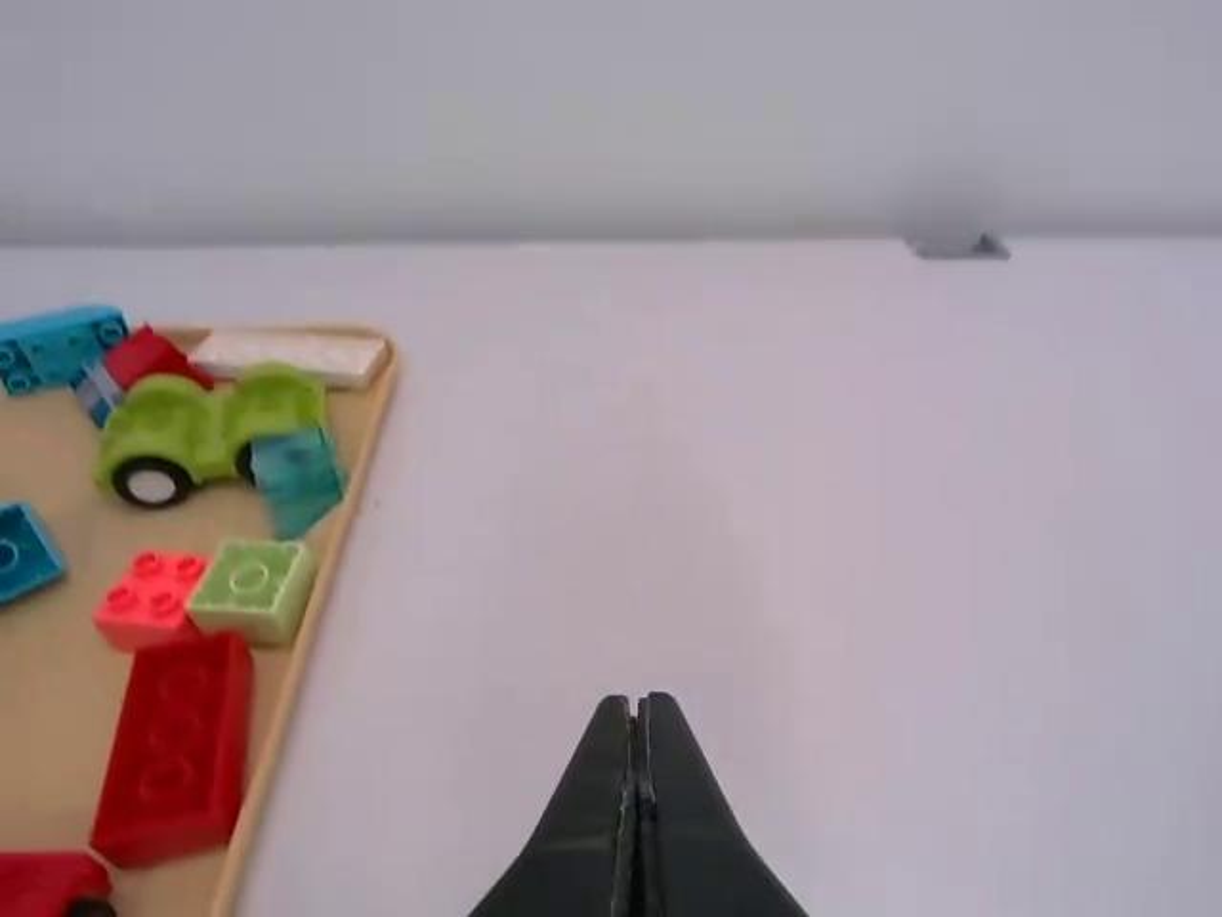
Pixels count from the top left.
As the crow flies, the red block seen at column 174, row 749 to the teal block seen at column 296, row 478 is twelve centimetres.
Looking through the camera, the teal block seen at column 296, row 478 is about thirty-one centimetres away.
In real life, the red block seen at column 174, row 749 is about seven centimetres long.
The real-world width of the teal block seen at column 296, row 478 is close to three centimetres.
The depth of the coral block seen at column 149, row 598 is twenty-six centimetres.
